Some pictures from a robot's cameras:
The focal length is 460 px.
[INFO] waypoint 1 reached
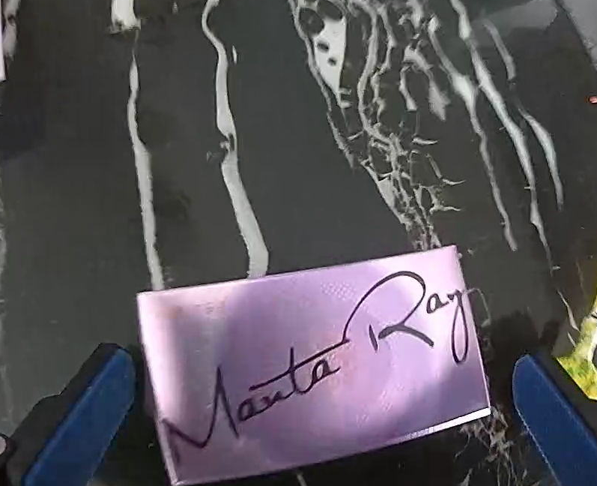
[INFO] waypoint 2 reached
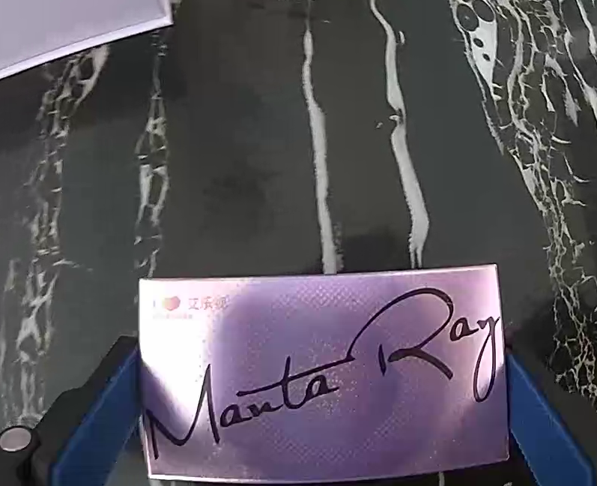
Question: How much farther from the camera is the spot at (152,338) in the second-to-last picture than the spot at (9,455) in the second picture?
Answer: 4.4 cm.

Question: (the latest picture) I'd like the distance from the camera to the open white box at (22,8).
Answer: 11.7 cm.

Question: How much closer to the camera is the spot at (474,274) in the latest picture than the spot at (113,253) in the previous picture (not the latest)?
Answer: 2.2 cm.

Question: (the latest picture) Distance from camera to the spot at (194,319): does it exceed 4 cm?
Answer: Yes.

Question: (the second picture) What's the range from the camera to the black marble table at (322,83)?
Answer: 15.0 cm.

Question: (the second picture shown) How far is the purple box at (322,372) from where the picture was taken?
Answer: 10.2 cm.

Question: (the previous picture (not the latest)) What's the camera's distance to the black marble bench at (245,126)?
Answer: 14.3 cm.

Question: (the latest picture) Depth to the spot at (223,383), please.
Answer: 10.2 cm.

